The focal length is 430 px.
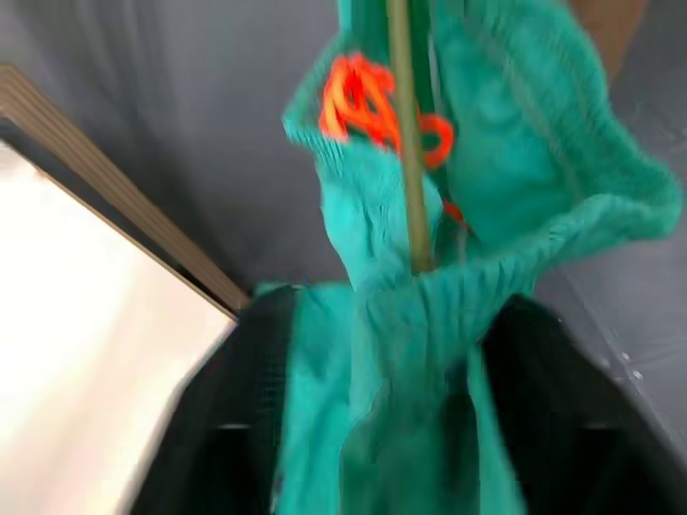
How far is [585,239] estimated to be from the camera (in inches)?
2.96

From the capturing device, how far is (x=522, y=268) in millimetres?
73

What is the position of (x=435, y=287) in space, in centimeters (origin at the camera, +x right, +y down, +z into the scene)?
(1.6, 0.5, 7.1)

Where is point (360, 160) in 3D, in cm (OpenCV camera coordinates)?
(0.6, -2.5, 10.9)

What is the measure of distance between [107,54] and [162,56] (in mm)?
79

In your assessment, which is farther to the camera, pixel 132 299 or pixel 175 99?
pixel 175 99

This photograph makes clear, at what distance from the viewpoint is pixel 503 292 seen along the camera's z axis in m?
0.073

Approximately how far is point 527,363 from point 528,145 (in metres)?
0.067

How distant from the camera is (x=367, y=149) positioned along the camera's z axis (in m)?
0.109

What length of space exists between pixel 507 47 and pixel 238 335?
0.328 feet

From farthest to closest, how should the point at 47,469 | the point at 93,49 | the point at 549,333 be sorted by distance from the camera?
the point at 93,49, the point at 47,469, the point at 549,333

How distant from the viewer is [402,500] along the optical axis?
8.4 centimetres

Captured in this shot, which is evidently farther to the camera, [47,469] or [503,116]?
[47,469]

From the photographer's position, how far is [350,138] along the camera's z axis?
0.115m

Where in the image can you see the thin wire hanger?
(405, 140)

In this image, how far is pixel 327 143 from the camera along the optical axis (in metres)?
0.113

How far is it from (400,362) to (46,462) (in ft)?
1.086

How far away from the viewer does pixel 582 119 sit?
9.9 centimetres
